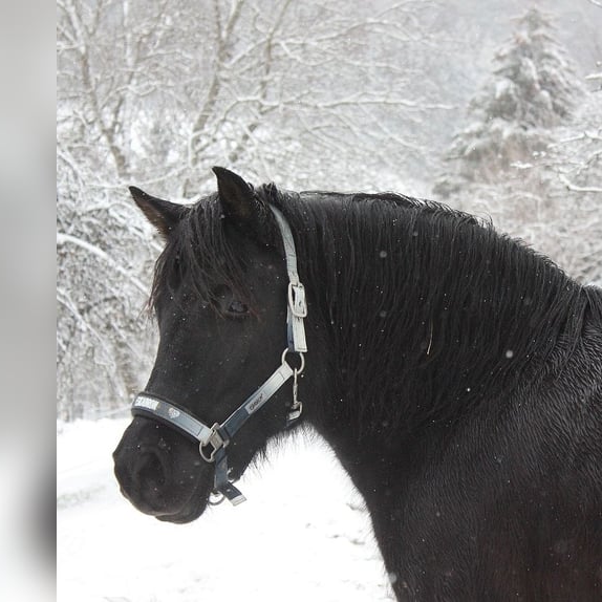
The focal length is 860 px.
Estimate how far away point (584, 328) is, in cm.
150.2
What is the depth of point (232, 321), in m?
1.44
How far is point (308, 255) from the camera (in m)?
1.51
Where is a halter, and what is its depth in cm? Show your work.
Location: (256, 400)
Endpoints: (212, 502), (292, 234)
Apparent size = sqrt((292 - 212)^2 + (502 - 234)^2) = 280 px
Real size ≈ 47.0 cm
Depth = focal length * real size / apparent size = 860 * 47.0 / 280 = 144.4 cm
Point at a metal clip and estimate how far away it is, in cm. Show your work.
Location: (296, 403)
Endpoints: (292, 422), (299, 369)
Apparent size = sqrt((299 - 292)^2 + (422 - 369)^2) = 53 px
Real size ≈ 9.2 cm
Depth = focal length * real size / apparent size = 860 * 9.2 / 53 = 149.3 cm
